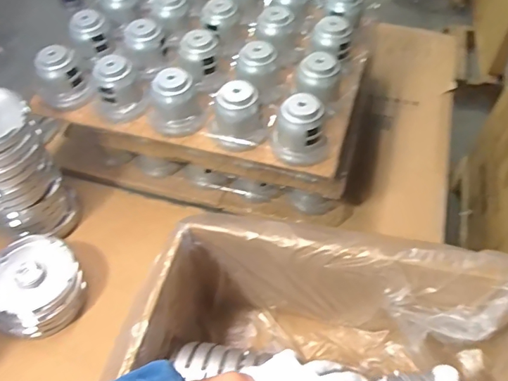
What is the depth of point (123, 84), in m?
0.72
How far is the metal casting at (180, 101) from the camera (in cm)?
73.8
